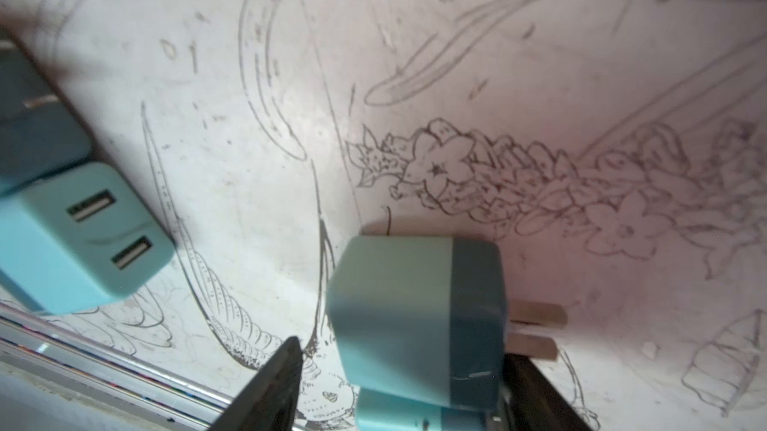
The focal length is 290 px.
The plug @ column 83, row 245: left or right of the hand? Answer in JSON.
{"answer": "left"}
